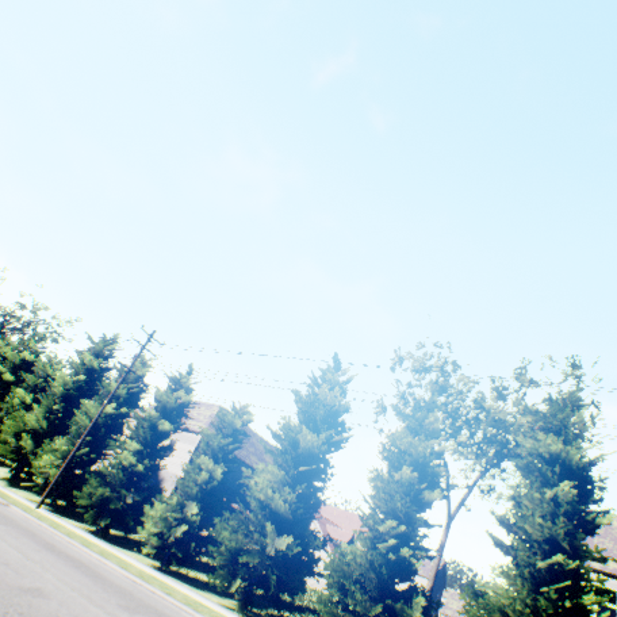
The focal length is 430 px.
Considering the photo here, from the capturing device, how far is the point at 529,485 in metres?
14.5

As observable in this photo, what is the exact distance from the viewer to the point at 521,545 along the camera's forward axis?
13266 millimetres

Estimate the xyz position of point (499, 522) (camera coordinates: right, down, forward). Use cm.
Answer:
(698, 790, 1466)

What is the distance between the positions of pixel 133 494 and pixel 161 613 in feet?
44.8

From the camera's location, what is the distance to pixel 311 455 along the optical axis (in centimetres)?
1992

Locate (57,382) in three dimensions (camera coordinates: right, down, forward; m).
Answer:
(-18.49, 5.85, 33.11)

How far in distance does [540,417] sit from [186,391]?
2103 cm

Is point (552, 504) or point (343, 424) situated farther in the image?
point (343, 424)

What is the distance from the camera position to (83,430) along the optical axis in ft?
95.3

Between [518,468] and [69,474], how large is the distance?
27.0m

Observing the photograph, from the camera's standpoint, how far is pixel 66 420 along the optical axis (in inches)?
1271

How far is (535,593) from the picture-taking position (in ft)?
40.9

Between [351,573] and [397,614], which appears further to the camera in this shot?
[351,573]

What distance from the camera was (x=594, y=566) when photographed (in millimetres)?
19739

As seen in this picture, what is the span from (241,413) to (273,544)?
28.0 ft

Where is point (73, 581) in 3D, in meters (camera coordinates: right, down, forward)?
(-6.26, 7.44, 11.48)

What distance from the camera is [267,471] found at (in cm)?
1969

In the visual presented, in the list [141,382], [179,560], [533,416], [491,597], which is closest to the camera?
[491,597]

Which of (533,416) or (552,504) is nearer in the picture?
(552,504)

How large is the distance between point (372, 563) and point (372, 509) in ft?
6.70

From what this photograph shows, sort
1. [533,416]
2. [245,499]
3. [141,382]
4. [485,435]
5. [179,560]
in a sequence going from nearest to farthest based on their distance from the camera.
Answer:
[533,416] < [179,560] < [141,382] < [485,435] < [245,499]

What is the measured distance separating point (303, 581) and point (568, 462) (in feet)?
39.5

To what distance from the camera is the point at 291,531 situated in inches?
721
